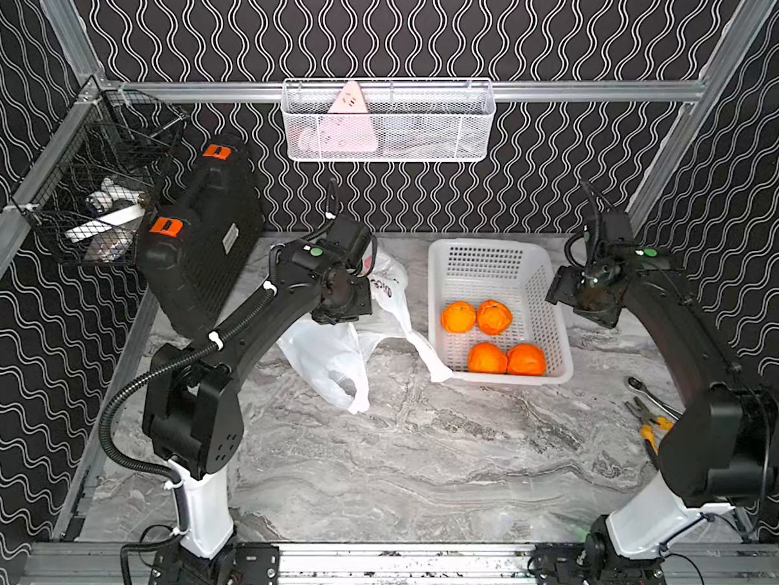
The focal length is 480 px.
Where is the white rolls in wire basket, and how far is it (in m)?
(116, 210), 0.764 m
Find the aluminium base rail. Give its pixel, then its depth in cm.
(306, 574), 77.0 cm
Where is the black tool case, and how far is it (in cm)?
(194, 255), 89.8 cm
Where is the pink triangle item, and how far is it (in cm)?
(348, 127), 88.0 cm
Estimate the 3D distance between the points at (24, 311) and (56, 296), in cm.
8.6
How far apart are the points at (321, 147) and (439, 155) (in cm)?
22.9
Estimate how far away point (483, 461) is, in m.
0.874
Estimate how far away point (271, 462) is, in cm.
87.6
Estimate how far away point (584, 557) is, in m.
0.756
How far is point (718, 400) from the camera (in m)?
0.456
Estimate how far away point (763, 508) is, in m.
0.824
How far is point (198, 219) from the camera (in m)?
0.903
